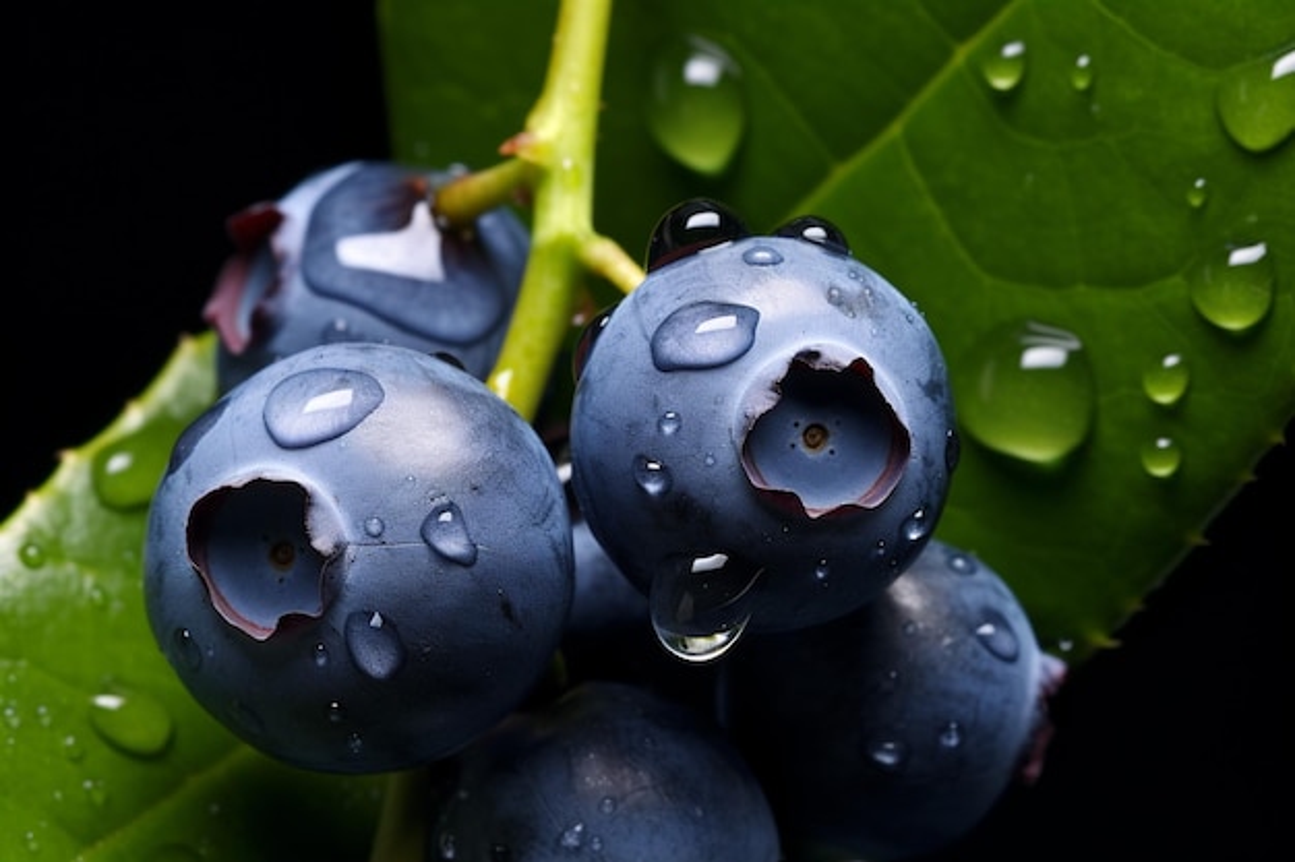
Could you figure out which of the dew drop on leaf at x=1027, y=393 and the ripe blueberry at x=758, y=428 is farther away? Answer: the dew drop on leaf
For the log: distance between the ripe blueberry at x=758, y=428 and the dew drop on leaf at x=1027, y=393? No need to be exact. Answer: 3 cm
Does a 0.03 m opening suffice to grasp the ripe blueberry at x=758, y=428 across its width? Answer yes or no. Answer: yes
